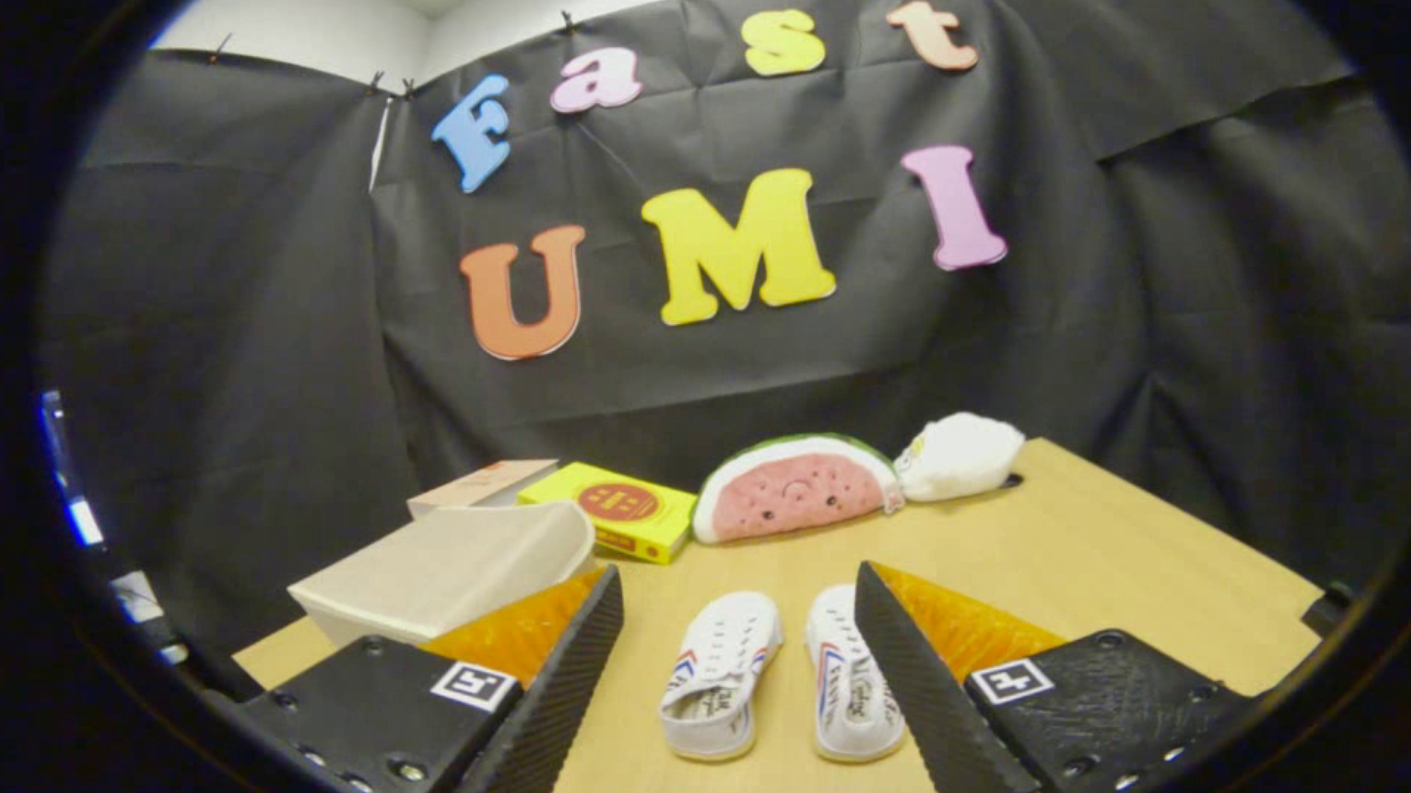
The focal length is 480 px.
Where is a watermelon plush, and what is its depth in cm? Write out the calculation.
Location: (796, 491)
Opposite edges: (697, 500), (892, 469)
Span in the image = √((892 − 697)² + (500 − 469)²) = 197 px
True span ≈ 26.9 cm
Distance = focal length × true span ÷ span in the image = 480 × 26.9 ÷ 197 = 65.5 cm
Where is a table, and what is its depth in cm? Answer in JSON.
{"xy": [1119, 554], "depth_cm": 32.0}
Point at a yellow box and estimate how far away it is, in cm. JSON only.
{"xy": [611, 510], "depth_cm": 61.2}
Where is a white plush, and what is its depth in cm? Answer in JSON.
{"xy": [960, 456], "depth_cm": 58.1}
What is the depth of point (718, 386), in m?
0.944
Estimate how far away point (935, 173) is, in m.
0.869
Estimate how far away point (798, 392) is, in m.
0.927
